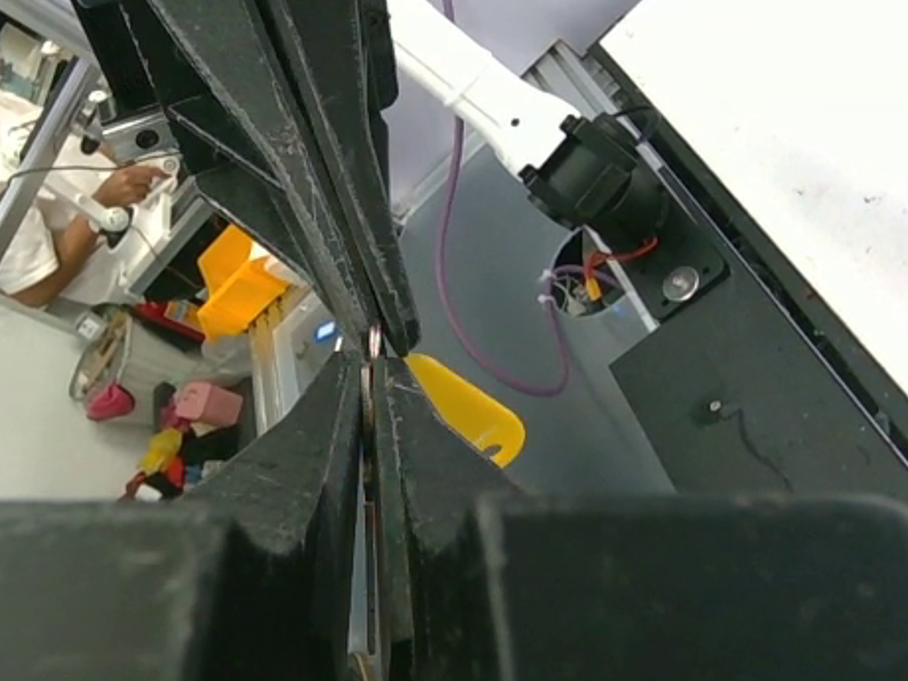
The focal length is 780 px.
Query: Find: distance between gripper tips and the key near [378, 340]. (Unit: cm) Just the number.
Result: 0.6
